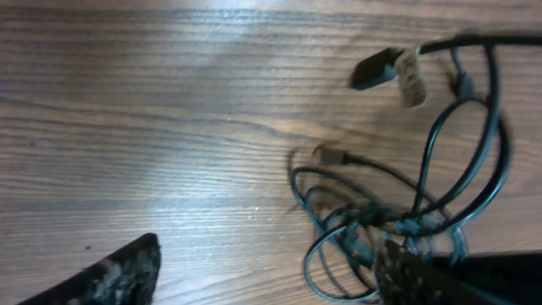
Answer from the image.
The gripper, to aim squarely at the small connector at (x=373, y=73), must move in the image up.
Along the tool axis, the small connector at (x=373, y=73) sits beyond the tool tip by one hundred forty-nine millimetres.
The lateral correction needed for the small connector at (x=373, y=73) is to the right.
